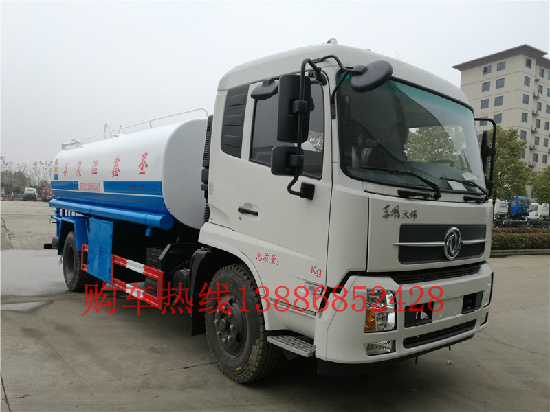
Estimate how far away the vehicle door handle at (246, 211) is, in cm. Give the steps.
Edge pixels: (237, 208), (258, 215)
True size ≈ 17.6 cm
Size in the image = √((258 − 237)² + (215 − 208)²) = 22 px
Focal length ≈ 430 px
Distance from the camera = focal length × true size ÷ size in the image = 430 × 17.6 ÷ 22 = 344.0 cm
